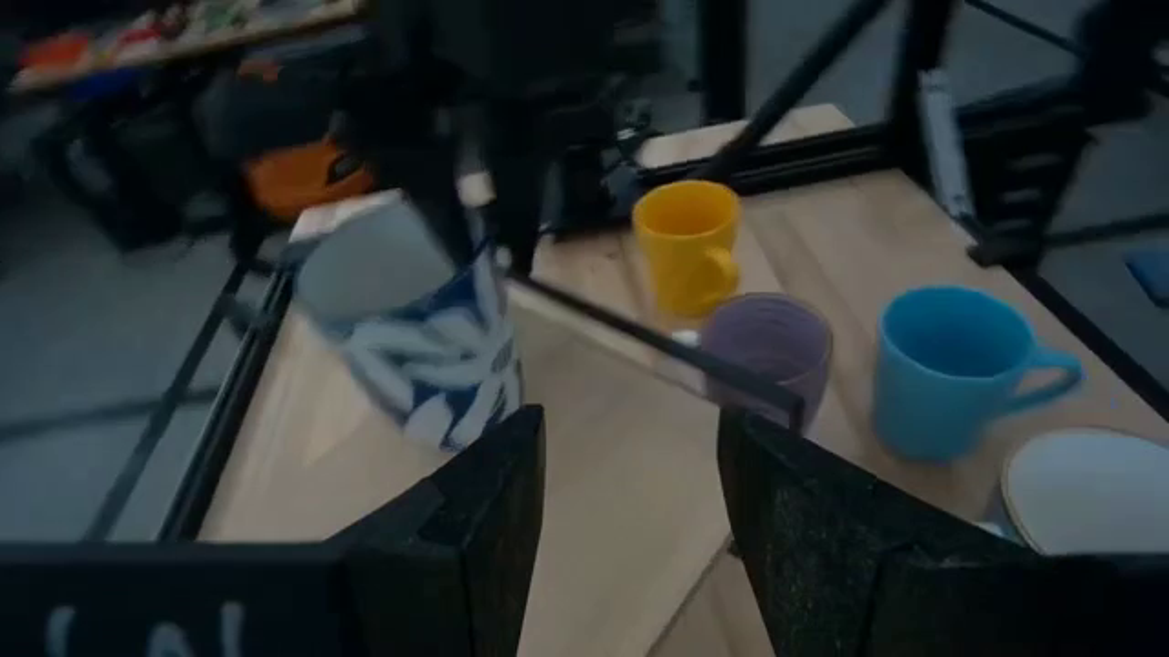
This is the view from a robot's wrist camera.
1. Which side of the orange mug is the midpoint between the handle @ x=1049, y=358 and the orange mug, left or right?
right
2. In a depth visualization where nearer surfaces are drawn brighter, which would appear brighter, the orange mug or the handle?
the handle
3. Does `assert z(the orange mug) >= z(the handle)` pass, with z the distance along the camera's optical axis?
yes
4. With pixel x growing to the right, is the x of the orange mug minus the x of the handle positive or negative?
negative
